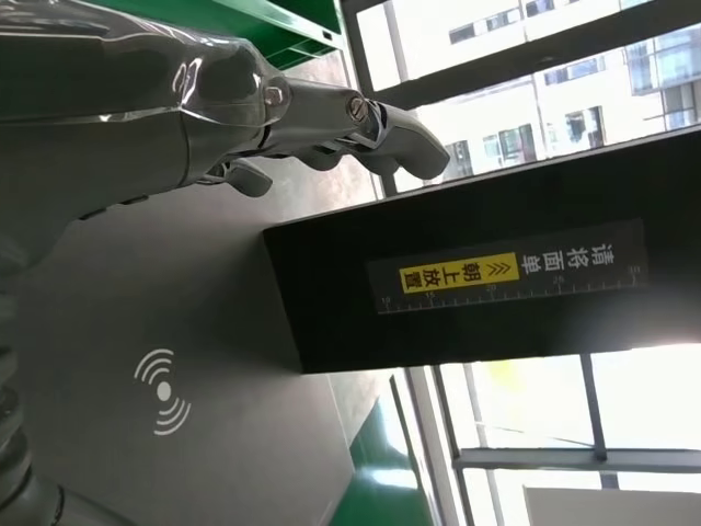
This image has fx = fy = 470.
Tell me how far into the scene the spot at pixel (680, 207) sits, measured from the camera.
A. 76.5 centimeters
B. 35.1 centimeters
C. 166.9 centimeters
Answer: B
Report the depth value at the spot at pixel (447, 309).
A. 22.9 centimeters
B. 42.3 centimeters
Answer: B
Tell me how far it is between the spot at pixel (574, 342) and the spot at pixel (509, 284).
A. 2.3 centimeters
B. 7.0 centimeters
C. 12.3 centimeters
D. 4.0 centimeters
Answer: B
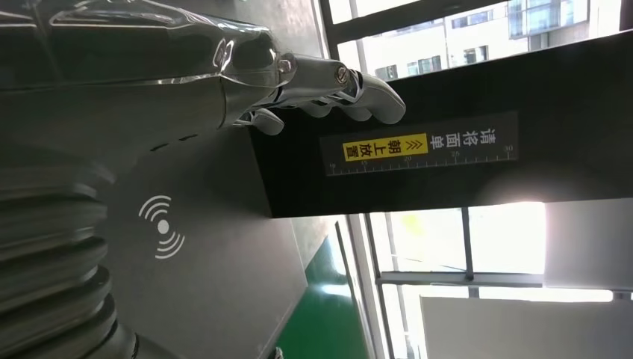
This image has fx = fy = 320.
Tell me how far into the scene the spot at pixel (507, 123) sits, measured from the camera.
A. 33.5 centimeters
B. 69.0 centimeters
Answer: A
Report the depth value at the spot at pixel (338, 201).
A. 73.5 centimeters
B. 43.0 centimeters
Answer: B
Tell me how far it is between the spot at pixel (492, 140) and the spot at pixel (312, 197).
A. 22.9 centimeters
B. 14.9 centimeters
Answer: A
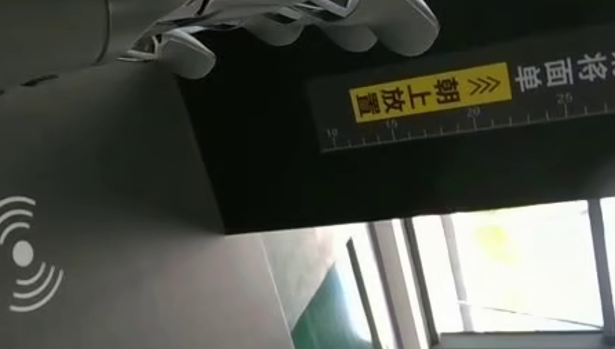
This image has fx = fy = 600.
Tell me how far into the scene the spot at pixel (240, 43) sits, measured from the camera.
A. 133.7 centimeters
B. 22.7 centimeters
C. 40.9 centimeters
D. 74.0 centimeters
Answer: C
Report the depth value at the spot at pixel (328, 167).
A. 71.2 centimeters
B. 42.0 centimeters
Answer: B
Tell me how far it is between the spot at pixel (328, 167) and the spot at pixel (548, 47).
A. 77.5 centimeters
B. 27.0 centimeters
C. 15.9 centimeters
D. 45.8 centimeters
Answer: C
